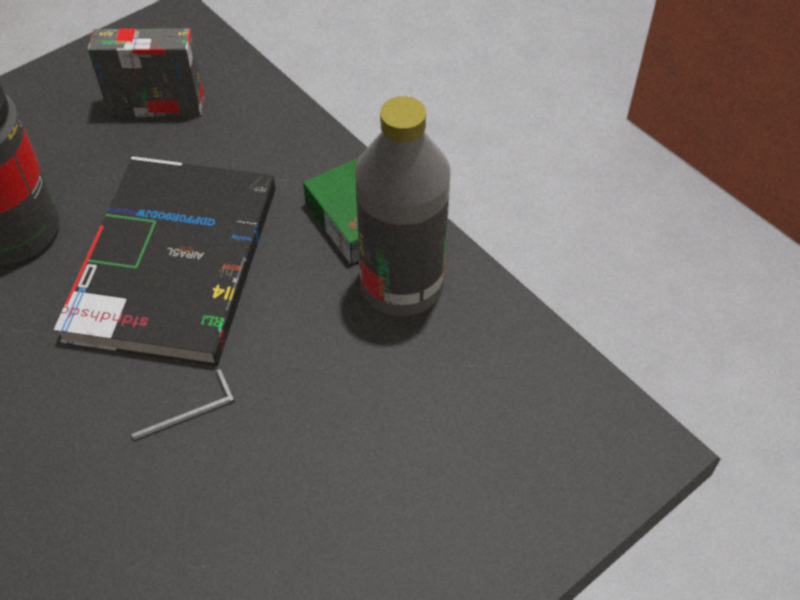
1. What depth would a depth sensor at the camera report for the hex key at (193, 412) (mm)? Return JSON.
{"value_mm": 728}
2. Estimate the camera's range to the box at (147, 72). [mm] Return JSON.
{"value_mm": 870}
3. How far from the camera would you say the book at (169, 262) is (mm)? Return JSON.
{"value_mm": 791}
4. Distance of the spot at (625, 448) from the lens (mm)? Return JSON.
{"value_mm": 716}
5. How distant is the hex key at (193, 412) from the box at (147, 72) (mm)? Return JSON.
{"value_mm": 318}
